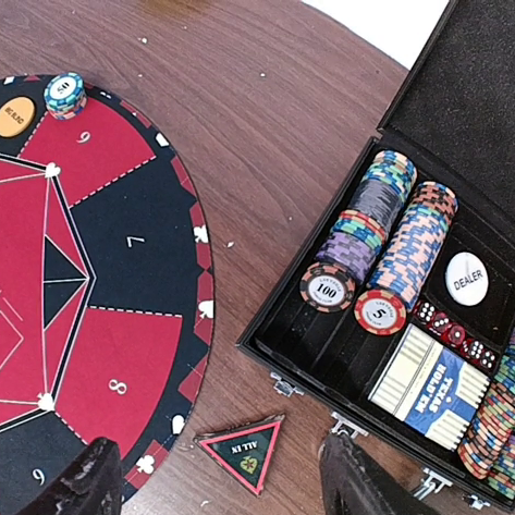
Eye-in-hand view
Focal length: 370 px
When the red-black triangle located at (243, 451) is moved to the black case located at (473, 114), does it go right or left in the photo? Right.
Assuming the black case located at (473, 114) stays put, should the red-black triangle be carried down or up in the picture to reach it? Up.
